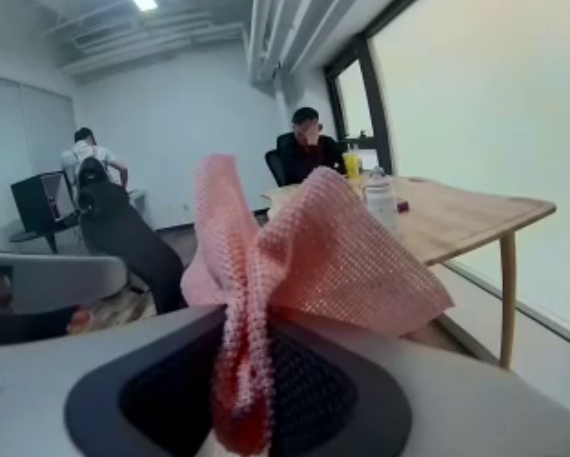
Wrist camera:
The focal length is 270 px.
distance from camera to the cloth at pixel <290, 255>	0.11 m
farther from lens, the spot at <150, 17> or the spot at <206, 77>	the spot at <206, 77>
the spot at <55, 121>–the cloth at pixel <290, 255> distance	4.14 m
